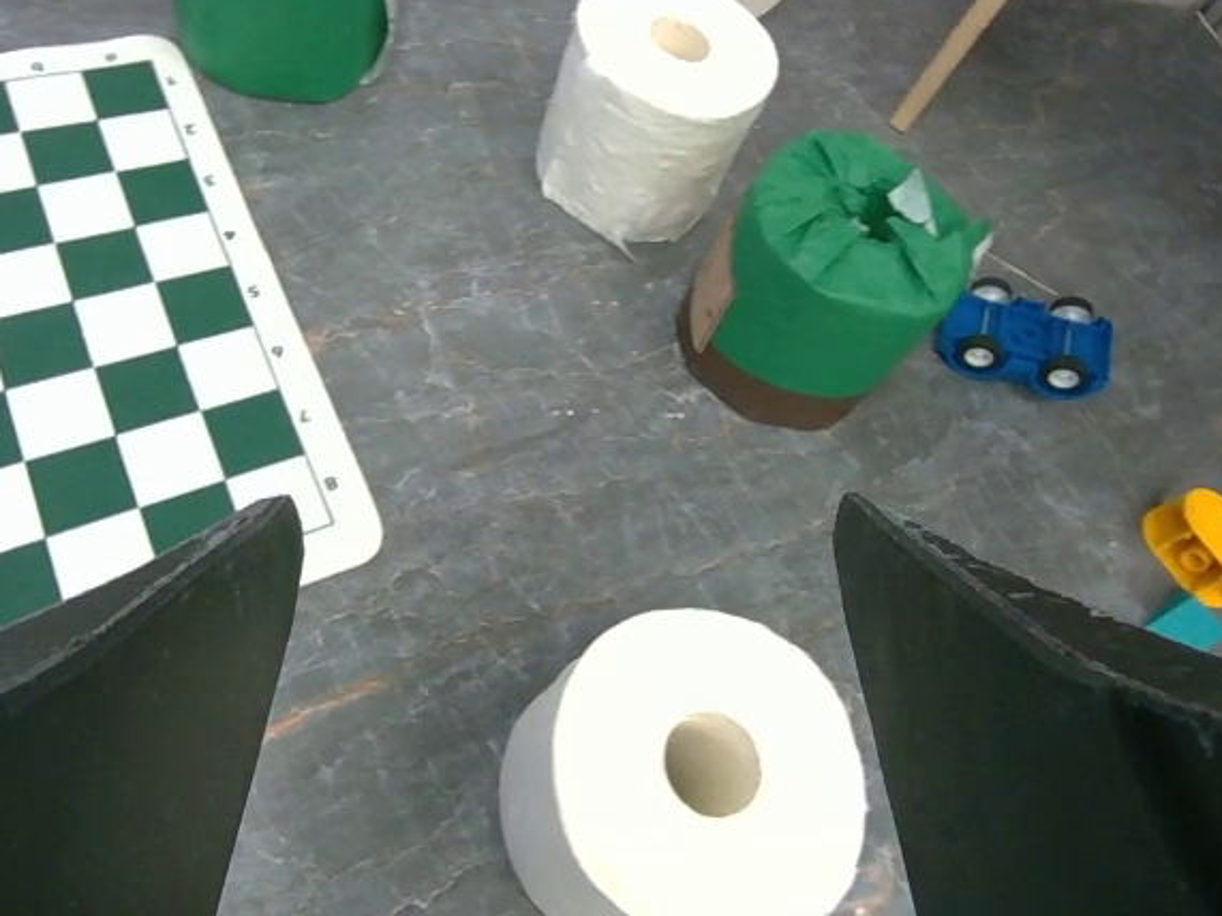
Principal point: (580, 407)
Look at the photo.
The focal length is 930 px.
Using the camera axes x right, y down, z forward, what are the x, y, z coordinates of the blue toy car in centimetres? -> (26.1, -4.1, 55.4)
